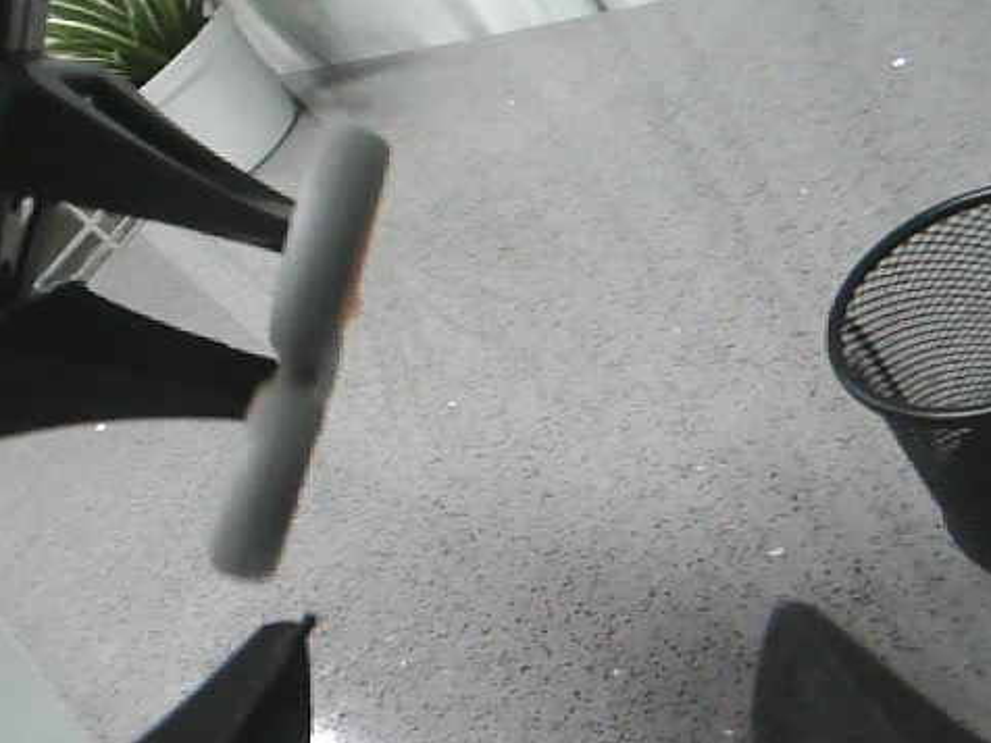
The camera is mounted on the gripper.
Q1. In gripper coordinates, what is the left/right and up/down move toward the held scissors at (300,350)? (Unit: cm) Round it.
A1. Move 4 centimetres left and 2 centimetres up.

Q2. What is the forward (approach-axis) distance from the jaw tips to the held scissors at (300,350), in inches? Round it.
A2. 2 inches along the approach axis.

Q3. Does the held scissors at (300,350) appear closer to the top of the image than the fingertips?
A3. Yes.

